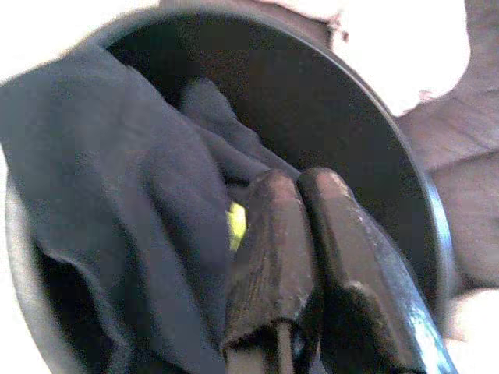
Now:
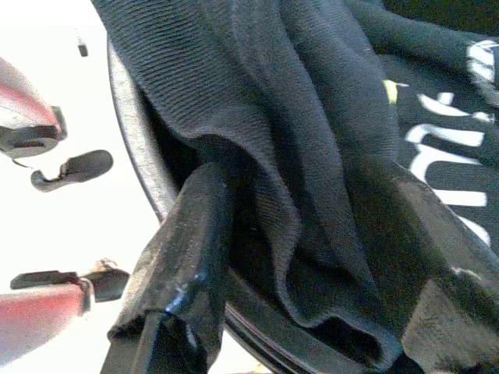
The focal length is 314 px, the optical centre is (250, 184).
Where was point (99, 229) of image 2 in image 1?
out of view
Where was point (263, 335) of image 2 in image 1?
out of view
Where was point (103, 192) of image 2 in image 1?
out of view
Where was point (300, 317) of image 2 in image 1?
out of view
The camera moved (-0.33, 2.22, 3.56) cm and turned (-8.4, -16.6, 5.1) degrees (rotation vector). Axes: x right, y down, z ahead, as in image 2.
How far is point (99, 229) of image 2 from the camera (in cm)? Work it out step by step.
In image 1: out of view, so can't triangulate
Depth ≈ 68.6 cm
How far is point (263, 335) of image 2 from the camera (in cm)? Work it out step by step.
In image 1: out of view, so can't triangulate
Depth ≈ 9.6 cm
